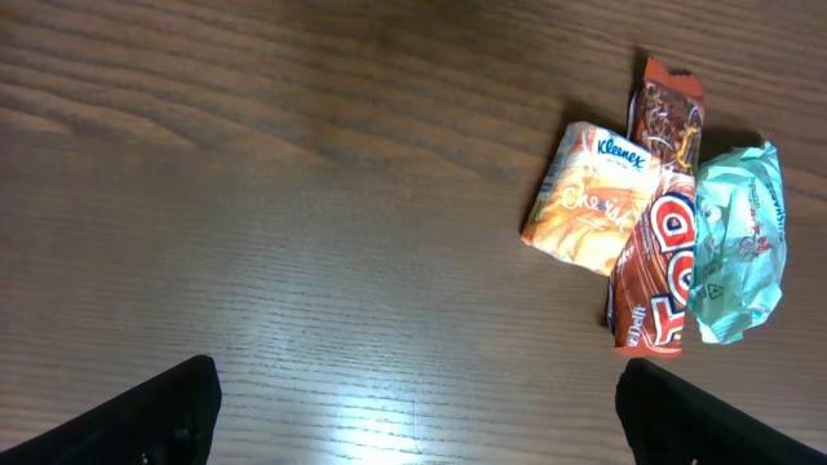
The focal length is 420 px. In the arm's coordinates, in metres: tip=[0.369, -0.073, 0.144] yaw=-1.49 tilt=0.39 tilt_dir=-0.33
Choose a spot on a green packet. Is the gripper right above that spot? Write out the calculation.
Green packet: pixel (739, 194)
Where the gripper would land: (373, 264)
Offset right in the picture ~ 0.205 m
Offset up in the picture ~ 0.044 m
Picture right, in the arm's axes = (cos(yaw), sin(yaw)) = (cos(-1.49), sin(-1.49)) = (0.081, -0.997)
Picture up, in the arm's axes = (-sin(yaw), cos(yaw)) = (0.997, 0.081)
Move = offset right * picture right + offset up * picture up = 0.205 * (0.081, -0.997) + 0.044 * (0.997, 0.081) = (0.060, -0.201) m
New position = tip + move = (0.369, -0.073) + (0.060, -0.201) = (0.429, -0.274) m
Length of the move = sqrt(0.060**2 + (-0.201)**2) = 0.210 m
Lined up (within 0.02 m)? 0.210 >= 0.02, so no
